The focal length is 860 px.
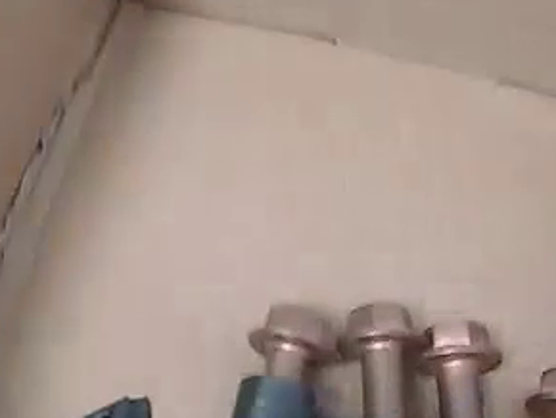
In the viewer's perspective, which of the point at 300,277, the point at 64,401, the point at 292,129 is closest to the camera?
the point at 64,401

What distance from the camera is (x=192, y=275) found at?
0.702ft

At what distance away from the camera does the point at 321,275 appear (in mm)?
218

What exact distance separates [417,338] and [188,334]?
54 mm

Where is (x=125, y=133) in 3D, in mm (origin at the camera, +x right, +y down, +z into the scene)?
(-41, -20, 232)

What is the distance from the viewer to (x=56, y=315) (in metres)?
0.204

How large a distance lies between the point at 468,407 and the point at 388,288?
3.9 centimetres

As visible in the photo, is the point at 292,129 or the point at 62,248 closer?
the point at 62,248

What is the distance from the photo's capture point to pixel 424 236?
228 millimetres

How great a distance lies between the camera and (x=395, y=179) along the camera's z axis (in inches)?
9.27

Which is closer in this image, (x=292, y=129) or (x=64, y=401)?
(x=64, y=401)

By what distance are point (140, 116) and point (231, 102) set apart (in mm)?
25

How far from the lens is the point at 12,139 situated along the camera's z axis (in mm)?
207

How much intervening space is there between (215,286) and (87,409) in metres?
0.044

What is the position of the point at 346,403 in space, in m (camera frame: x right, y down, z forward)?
(0.016, 0.045, 0.198)

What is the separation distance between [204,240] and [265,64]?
0.193 ft

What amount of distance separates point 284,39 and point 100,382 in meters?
0.114

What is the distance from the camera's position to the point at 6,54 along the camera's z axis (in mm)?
197

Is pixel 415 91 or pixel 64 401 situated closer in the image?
pixel 64 401

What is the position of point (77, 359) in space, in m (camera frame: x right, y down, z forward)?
(-0.047, 0.035, 0.199)

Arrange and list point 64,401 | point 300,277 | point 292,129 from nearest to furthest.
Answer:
1. point 64,401
2. point 300,277
3. point 292,129

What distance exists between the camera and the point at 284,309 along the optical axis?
20.0 cm

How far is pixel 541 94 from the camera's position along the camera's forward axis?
0.254m
